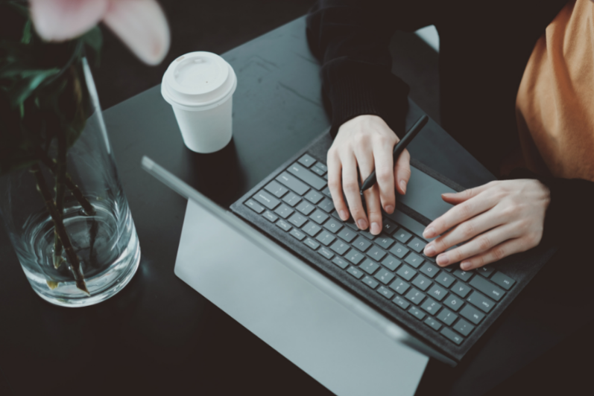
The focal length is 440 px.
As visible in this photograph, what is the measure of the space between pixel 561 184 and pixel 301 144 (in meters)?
0.39

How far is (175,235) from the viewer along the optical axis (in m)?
0.60

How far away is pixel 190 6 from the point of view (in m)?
1.94

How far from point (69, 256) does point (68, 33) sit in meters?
0.28

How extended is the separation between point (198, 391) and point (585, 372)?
93 centimetres

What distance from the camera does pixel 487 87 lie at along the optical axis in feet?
2.77

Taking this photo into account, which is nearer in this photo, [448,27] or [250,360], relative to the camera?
[250,360]

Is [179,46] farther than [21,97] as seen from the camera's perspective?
Yes

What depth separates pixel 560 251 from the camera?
23.0 inches

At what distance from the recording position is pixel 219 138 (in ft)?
2.15

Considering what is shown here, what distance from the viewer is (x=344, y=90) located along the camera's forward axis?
2.37 ft

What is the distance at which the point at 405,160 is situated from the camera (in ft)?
2.12

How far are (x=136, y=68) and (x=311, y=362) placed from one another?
5.13ft

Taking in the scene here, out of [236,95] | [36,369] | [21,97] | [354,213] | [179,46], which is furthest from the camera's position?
[179,46]

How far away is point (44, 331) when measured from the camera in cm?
51

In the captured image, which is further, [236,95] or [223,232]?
[236,95]

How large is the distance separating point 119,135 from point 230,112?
195 millimetres

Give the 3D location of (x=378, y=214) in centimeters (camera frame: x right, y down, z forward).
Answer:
(11, 2, 58)

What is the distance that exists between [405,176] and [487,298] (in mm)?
196

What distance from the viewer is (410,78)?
4.50 feet

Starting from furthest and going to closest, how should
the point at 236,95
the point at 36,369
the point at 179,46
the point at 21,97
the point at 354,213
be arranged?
the point at 179,46
the point at 236,95
the point at 354,213
the point at 36,369
the point at 21,97

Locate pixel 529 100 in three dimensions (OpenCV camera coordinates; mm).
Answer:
(406, -171, 767)

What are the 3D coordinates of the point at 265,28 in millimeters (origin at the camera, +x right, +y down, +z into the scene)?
(-133, -723, 1872)
